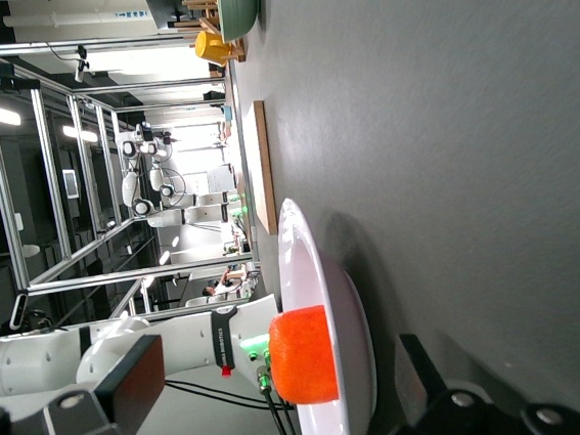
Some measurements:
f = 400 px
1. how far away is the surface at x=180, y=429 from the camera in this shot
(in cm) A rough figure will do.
80
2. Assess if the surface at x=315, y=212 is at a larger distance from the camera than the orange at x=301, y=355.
yes
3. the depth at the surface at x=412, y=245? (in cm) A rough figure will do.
17
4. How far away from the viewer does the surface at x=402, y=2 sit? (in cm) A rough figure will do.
15
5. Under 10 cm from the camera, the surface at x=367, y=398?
no
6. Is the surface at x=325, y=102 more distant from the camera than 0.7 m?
no
